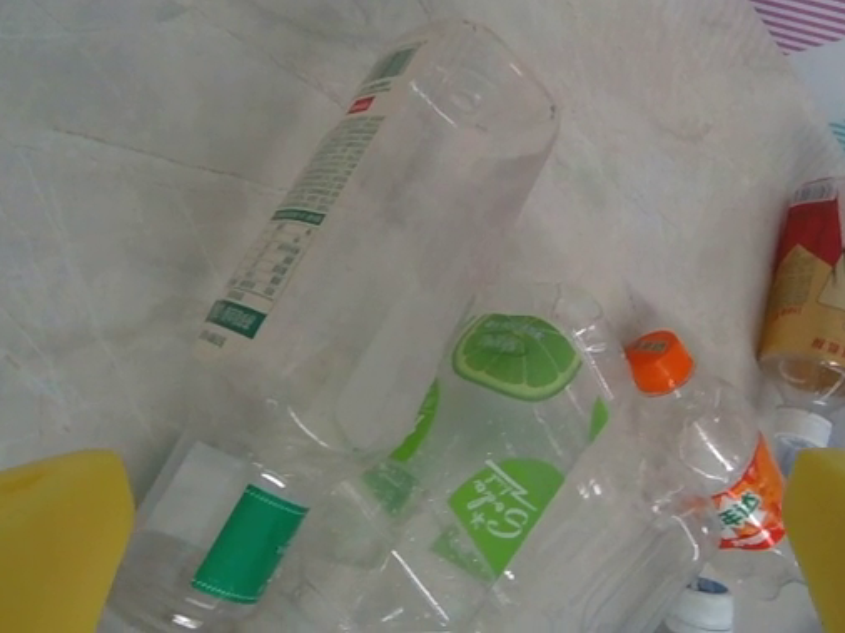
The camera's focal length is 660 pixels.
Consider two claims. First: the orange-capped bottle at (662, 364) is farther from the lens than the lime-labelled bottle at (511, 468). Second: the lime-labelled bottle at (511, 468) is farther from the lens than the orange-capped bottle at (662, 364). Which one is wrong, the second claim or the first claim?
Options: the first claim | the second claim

the second claim

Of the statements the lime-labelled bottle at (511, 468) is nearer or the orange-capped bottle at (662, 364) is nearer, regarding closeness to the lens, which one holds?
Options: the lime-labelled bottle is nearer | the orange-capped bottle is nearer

the lime-labelled bottle is nearer

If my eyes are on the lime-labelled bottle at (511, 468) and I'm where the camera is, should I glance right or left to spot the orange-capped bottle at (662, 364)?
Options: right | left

right

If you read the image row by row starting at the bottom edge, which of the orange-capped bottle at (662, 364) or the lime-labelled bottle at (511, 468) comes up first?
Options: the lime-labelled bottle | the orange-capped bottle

the lime-labelled bottle

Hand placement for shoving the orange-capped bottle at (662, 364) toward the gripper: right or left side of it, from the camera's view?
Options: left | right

right

